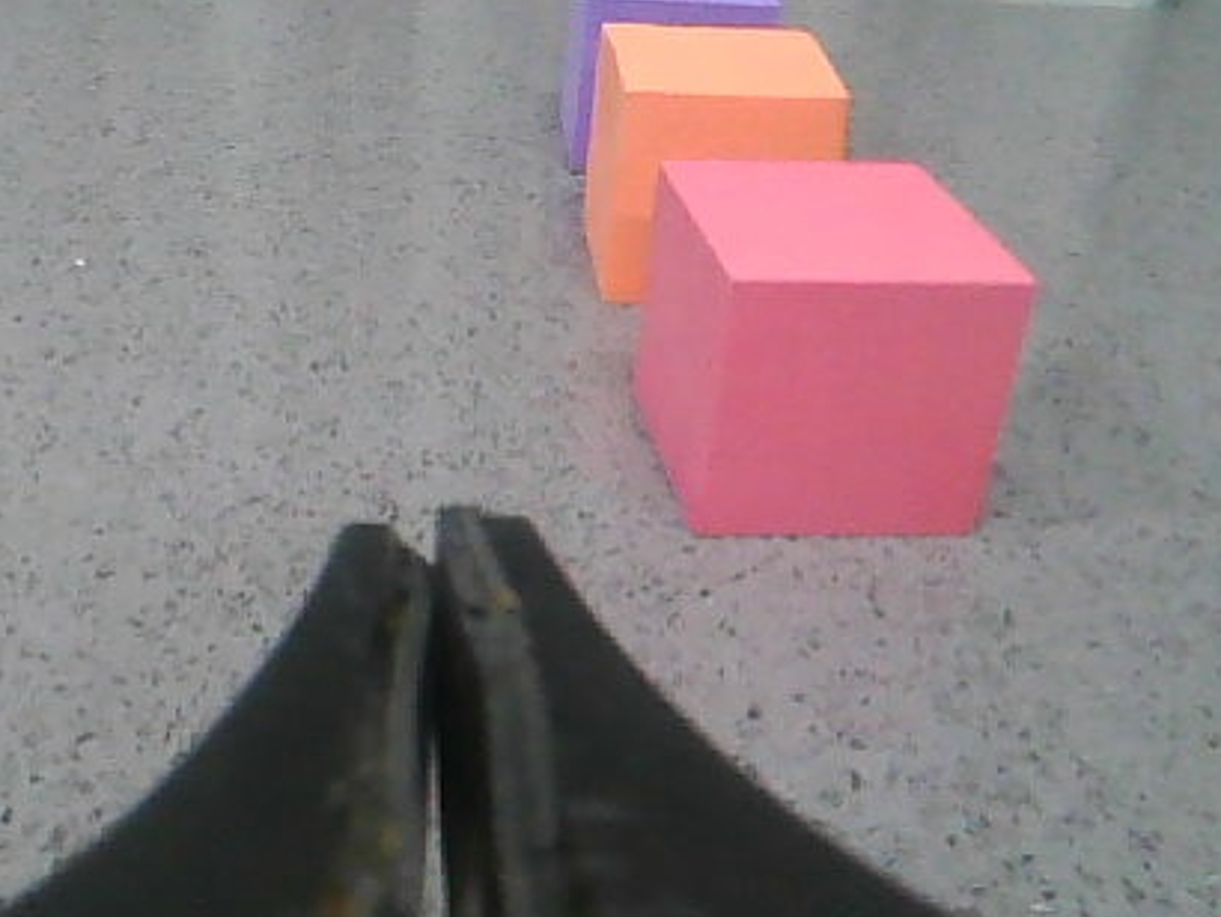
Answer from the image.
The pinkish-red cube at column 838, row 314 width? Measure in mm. 82 millimeters
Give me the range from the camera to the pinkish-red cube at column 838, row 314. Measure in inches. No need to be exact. 11 inches
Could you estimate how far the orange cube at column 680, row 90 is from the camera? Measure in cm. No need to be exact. 37 centimeters
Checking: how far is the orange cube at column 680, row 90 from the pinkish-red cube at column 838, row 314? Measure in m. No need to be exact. 0.11 meters
